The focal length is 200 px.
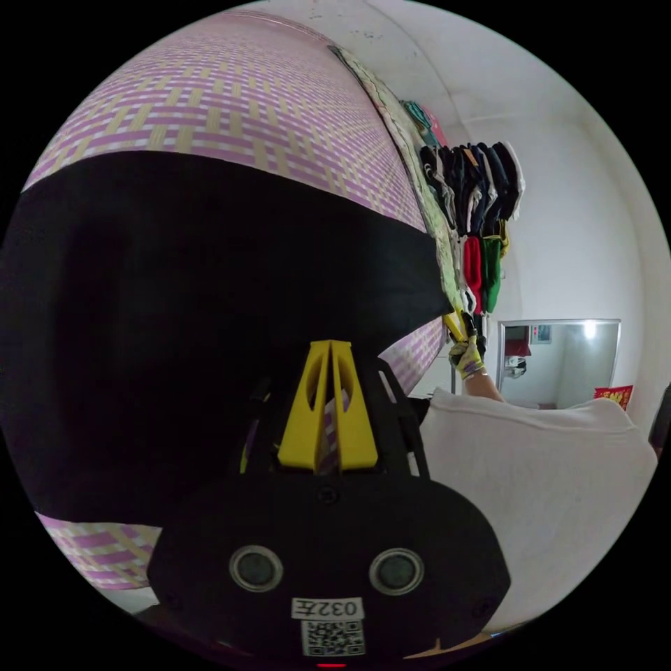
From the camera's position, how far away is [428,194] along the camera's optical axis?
2.241 ft

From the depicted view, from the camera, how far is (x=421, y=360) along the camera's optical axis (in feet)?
1.62

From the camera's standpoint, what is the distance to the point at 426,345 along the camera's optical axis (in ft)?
1.72

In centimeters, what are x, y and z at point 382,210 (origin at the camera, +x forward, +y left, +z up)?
(38.3, -10.6, 29.9)

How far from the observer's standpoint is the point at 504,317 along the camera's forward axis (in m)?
1.76

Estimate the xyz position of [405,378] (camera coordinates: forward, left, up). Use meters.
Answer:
(0.408, -0.151, -0.079)

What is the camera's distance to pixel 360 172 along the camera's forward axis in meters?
0.33

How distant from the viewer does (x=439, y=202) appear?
2.454ft

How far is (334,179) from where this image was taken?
264 millimetres

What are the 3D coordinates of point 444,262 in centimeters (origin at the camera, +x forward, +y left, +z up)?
(69.7, -44.4, 32.4)

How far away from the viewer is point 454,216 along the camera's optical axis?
2.733 ft

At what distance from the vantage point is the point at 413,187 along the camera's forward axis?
657 millimetres
